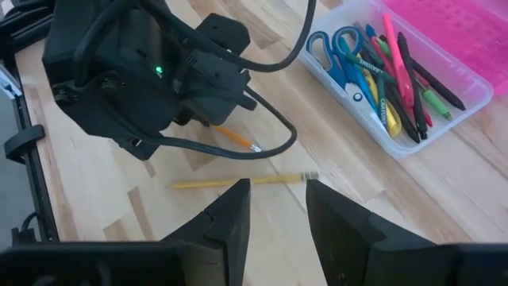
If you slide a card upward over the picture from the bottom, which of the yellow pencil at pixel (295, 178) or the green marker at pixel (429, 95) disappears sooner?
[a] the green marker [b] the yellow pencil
b
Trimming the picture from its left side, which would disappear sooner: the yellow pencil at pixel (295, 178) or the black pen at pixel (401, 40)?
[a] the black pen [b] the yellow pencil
b
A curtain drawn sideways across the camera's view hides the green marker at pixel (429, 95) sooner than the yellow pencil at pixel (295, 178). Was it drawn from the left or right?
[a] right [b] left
a
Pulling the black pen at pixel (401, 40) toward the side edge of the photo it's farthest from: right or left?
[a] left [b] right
a
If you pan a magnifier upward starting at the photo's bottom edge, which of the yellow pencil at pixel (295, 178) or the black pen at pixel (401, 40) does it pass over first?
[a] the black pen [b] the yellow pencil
b
